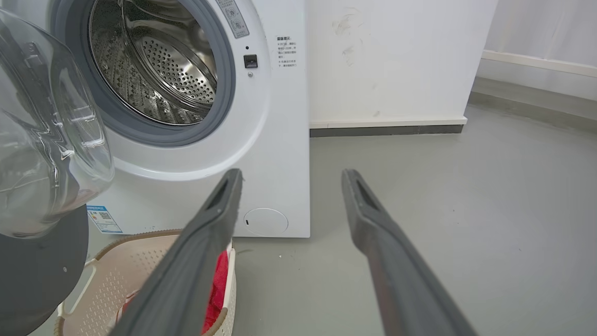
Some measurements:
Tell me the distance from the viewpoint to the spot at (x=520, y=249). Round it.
Approximately 67 cm
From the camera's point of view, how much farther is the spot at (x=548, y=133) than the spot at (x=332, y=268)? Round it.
Approximately 46 cm
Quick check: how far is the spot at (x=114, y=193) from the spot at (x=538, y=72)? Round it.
Approximately 196 cm
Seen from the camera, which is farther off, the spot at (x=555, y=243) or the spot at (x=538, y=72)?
The spot at (x=538, y=72)
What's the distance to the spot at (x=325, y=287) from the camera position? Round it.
Approximately 61 cm
